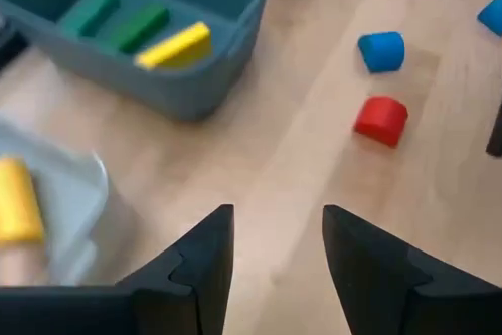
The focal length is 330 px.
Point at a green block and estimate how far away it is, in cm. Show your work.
Position in the image: (93, 9)
Endpoints: (78, 1), (102, 22)
Apparent span = sqrt((102 - 78)**2 + (22 - 1)**2) = 32 px
Actual span ~ 3.2 cm
Depth = focal length * actual span / apparent span = 330 * 3.2 / 32 = 33.0 cm
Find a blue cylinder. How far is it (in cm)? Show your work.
Position in the image: (380, 46)
Endpoints: (362, 55), (404, 49)
Apparent span = sqrt((404 - 362)**2 + (55 - 49)**2) = 42 px
Actual span ~ 3.6 cm
Depth = focal length * actual span / apparent span = 330 * 3.6 / 42 = 28.3 cm
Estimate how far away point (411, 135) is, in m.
0.274
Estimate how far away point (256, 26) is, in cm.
26.1
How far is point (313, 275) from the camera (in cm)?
22.7
